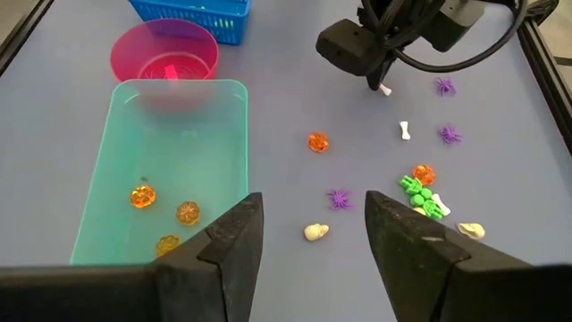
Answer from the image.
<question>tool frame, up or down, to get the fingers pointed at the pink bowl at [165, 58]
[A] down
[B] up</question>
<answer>B</answer>
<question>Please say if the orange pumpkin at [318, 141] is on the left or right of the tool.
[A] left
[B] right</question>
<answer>B</answer>
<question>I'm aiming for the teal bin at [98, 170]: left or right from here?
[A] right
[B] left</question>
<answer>B</answer>
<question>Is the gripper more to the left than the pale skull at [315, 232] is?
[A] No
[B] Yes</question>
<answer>B</answer>
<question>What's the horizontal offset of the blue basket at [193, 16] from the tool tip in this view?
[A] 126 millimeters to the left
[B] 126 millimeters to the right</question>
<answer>A</answer>
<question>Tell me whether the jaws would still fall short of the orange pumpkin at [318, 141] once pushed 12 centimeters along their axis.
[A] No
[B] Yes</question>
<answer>B</answer>
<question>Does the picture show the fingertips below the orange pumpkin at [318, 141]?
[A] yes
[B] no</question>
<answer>A</answer>
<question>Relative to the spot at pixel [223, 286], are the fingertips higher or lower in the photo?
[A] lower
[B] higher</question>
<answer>B</answer>
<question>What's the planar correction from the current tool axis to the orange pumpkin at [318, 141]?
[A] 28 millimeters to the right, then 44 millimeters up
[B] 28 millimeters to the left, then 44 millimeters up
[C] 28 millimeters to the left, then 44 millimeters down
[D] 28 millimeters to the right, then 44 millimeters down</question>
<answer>D</answer>
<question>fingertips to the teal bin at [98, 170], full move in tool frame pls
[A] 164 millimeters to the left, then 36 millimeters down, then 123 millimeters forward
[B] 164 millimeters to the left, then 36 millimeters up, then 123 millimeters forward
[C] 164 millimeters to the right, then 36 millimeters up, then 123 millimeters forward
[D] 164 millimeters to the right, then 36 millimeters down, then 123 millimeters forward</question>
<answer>A</answer>
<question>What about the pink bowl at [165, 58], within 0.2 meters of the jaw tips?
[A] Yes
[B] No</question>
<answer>B</answer>
